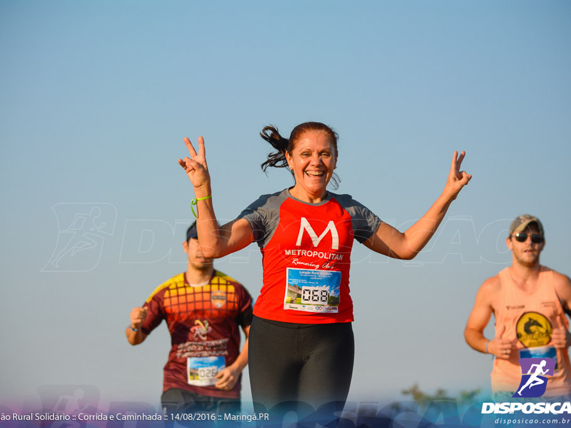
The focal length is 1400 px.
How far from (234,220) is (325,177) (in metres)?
0.65

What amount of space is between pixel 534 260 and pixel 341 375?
5.60 metres

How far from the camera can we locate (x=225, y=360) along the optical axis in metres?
13.9

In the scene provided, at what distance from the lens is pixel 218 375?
13.7 m

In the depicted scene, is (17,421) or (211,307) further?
(211,307)

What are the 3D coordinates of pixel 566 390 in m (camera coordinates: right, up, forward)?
(2.44, -1.54, 12.18)

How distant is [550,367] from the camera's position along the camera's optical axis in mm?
12296

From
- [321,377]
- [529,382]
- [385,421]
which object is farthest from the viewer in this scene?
[529,382]

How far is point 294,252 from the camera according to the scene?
8.18m

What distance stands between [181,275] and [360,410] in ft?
18.9

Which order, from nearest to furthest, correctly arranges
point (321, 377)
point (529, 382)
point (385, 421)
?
1. point (321, 377)
2. point (385, 421)
3. point (529, 382)

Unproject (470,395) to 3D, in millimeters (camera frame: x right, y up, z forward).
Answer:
(1565, -1533, 11848)

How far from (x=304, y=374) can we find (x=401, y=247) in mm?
1154

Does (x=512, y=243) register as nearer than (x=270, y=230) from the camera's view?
No

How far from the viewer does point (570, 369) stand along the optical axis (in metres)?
12.4

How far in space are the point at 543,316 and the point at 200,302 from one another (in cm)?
360

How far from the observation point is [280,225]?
832cm

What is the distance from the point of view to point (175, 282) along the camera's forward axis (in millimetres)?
14755

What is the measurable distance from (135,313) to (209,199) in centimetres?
532

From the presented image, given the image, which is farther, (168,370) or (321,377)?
(168,370)

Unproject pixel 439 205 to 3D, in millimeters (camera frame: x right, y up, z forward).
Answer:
(967, 55, 8815)

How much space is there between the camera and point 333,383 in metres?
8.00

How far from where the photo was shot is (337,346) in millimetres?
8095
